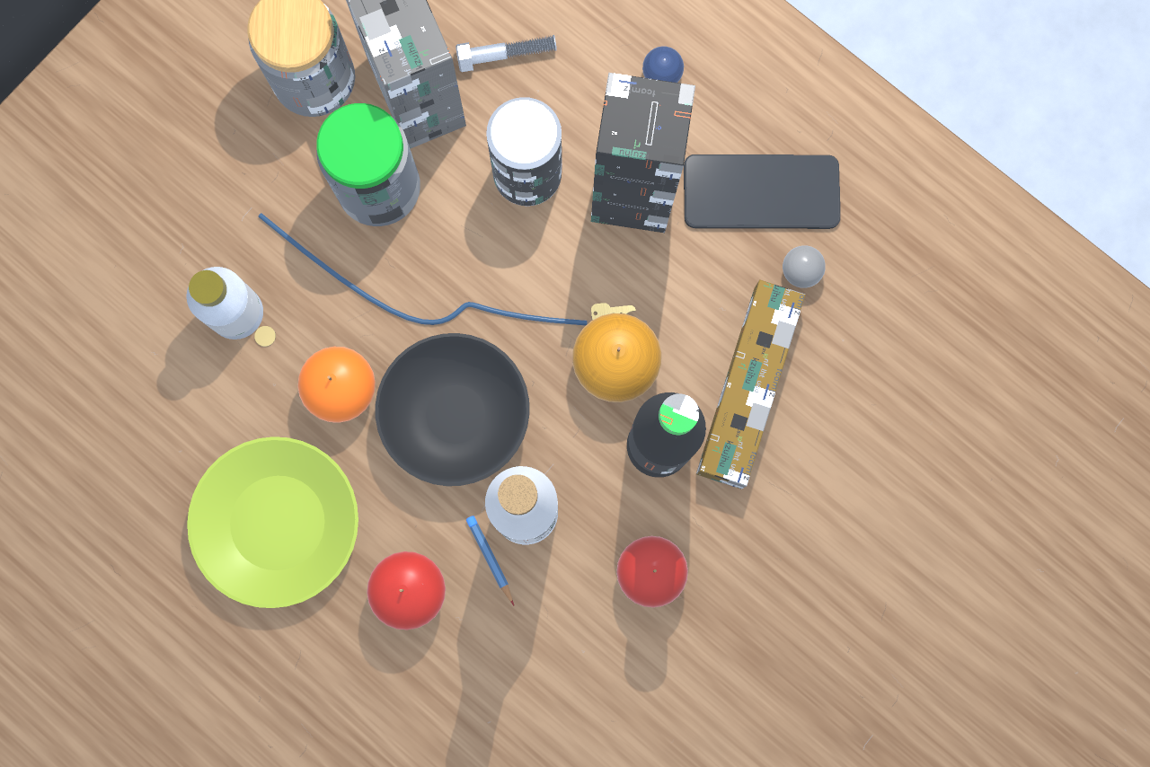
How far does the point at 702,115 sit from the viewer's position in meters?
1.316

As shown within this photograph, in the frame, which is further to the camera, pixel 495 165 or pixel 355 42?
pixel 355 42

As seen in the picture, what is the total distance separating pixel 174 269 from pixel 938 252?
73.0cm

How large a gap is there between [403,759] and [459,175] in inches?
21.58

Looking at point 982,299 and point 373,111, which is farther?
point 982,299

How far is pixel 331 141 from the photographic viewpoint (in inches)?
46.21

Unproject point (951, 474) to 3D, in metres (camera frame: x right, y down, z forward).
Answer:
(0.352, 0.085, 1.265)

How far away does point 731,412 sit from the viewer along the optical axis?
4.048ft

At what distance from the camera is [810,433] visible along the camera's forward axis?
1269 millimetres

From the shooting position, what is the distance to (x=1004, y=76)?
83.77 inches

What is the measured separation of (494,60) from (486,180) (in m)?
0.117

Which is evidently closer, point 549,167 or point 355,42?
point 549,167

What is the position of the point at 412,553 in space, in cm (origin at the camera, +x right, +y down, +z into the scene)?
(-14.5, 15.2, 120.7)

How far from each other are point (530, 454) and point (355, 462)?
0.536 feet

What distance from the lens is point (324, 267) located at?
128.5 centimetres

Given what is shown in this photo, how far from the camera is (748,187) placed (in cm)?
129.7

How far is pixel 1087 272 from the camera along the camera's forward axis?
1296mm
